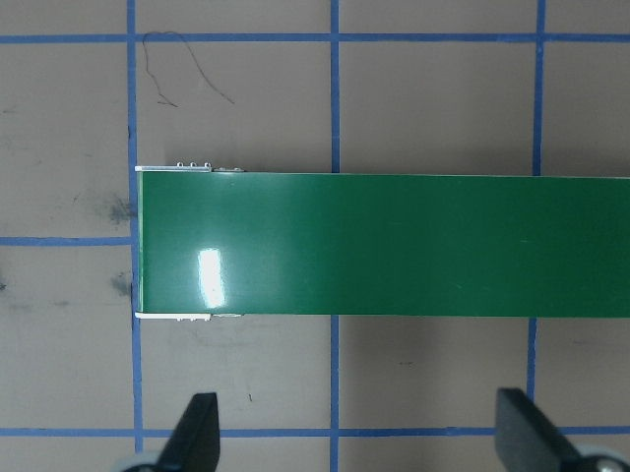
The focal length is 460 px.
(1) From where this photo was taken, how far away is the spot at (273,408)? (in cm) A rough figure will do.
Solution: 56 centimetres
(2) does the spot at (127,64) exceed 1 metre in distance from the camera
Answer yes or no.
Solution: no
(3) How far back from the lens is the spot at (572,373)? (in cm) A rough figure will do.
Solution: 56 centimetres
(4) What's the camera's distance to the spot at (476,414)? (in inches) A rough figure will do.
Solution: 22 inches
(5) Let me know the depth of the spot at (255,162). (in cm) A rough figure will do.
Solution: 55 centimetres
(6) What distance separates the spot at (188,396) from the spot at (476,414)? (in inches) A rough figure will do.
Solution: 14 inches
